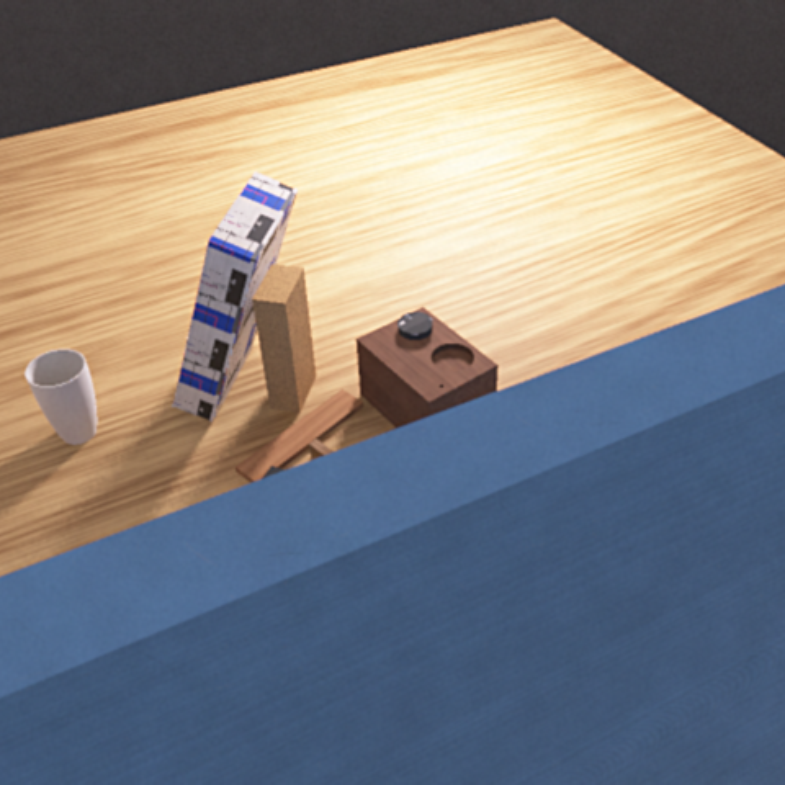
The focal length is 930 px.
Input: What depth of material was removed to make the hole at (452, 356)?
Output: 0.8 cm
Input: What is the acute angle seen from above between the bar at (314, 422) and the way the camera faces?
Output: 44°
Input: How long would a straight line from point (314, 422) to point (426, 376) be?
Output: 13.0 cm
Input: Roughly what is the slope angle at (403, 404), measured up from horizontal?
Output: 90°
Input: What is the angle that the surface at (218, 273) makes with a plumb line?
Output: 0°
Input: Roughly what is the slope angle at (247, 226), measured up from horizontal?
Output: 20°
